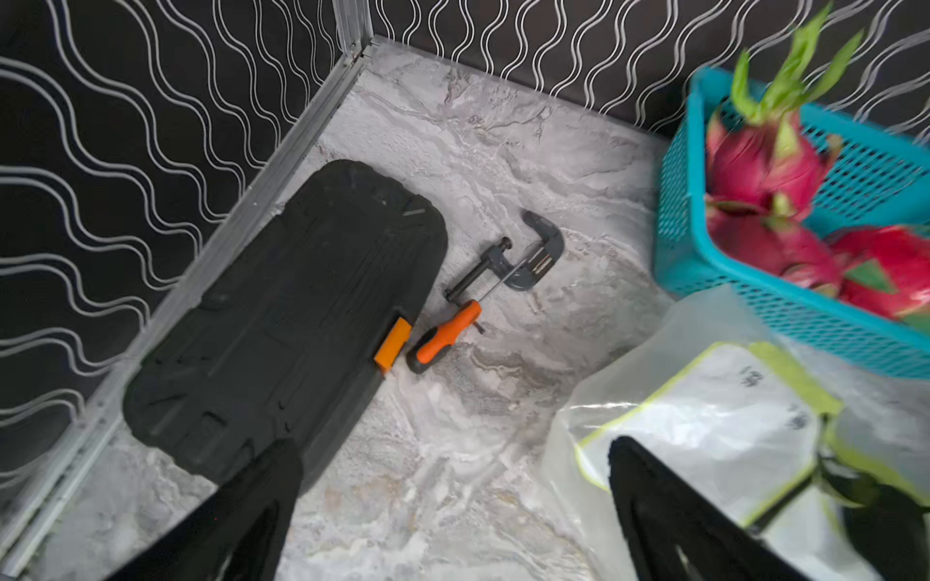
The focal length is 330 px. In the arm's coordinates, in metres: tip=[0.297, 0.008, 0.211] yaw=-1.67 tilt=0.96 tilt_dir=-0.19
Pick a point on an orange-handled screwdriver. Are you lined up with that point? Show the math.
Orange-handled screwdriver: at (441, 337)
Spot straight below the gripper: (428, 457)
Error right in the image ~ 0.005 m
Error up in the image ~ 0.090 m
Image right, in the arm's axes = (cos(yaw), sin(yaw)) = (cos(-1.67), sin(-1.67)) = (-0.099, -0.995)
Image up, in the arm's axes = (-sin(yaw), cos(yaw)) = (0.995, -0.099)
Move = error right * image right + error up * image up = 0.005 * (-0.099, -0.995) + 0.090 * (0.995, -0.099) = (0.089, -0.014) m
New position = tip + move = (0.297, 0.008) + (0.089, -0.014) = (0.386, -0.006) m
Length of the move = sqrt(0.089**2 + (-0.014)**2) = 0.090 m
Lined up (within 0.02 m)? 0.090 >= 0.02, so no
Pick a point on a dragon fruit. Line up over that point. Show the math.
Dragon fruit: at (770, 243)
Spot straight below the gripper: (428, 457)
Error right in the image ~ 0.325 m
Error up in the image ~ 0.175 m
Image right, in the arm's axes = (cos(yaw), sin(yaw)) = (cos(-1.67), sin(-1.67)) = (-0.099, -0.995)
Image up, in the arm's axes = (-sin(yaw), cos(yaw)) = (0.995, -0.099)
Move = error right * image right + error up * image up = 0.325 * (-0.099, -0.995) + 0.175 * (0.995, -0.099) = (0.142, -0.341) m
New position = tip + move = (0.297, 0.008) + (0.142, -0.341) = (0.439, -0.333) m
Length of the move = sqrt(0.142**2 + (-0.341)**2) = 0.369 m
Lined up to begin with (within 0.02 m)? 0.369 >= 0.02, so no
